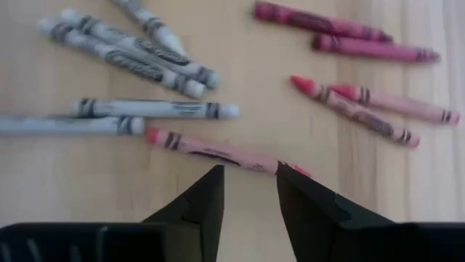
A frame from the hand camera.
Is the pink-red crayon seen at (327,43) inside a full-height crop that spans from the image's left edge to the gripper?
no
Sliding the camera sideways to get the pink-red crayon seen at (327,43) out of the shot quickest, which way should it move, right or left?
left
